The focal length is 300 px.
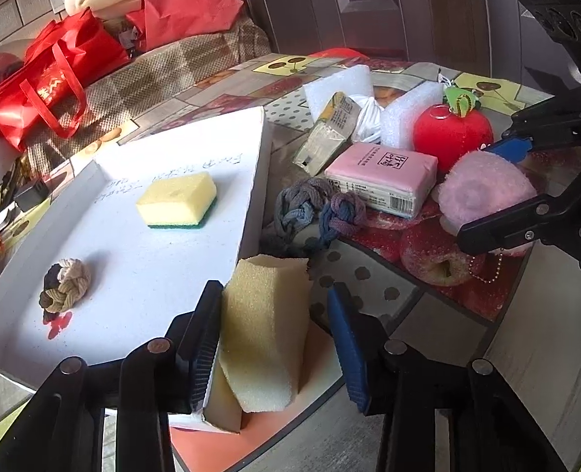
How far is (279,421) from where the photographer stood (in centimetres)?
12.8

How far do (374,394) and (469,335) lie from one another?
104 millimetres

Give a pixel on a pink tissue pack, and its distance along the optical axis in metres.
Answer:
(382, 175), 0.200 metres

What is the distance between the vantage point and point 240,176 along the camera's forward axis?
28.7cm

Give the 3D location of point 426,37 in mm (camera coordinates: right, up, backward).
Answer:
(342, 477, -567)

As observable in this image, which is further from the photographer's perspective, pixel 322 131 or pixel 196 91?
pixel 196 91

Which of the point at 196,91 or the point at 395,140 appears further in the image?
the point at 196,91

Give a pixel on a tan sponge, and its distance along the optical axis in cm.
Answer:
(269,329), 10.0 cm

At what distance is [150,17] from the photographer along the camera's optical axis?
0.576m

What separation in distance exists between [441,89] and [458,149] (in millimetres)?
96

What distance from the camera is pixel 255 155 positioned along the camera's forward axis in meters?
0.306

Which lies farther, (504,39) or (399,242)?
(504,39)

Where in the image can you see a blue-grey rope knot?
[314, 207]

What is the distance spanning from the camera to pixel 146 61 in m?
0.616

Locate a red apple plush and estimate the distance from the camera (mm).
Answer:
(451,128), 202 mm

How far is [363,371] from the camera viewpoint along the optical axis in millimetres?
73

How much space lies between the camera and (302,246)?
0.679 feet

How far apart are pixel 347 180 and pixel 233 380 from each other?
6.14 inches

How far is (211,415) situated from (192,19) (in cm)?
83.8

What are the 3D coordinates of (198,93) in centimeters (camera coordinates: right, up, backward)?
(-19.6, 30.7, -57.8)

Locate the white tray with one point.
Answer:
(132,280)

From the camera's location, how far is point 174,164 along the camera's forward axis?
338 mm

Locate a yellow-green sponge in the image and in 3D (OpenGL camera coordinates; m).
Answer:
[176, 204], at (-0.092, 0.025, -0.231)
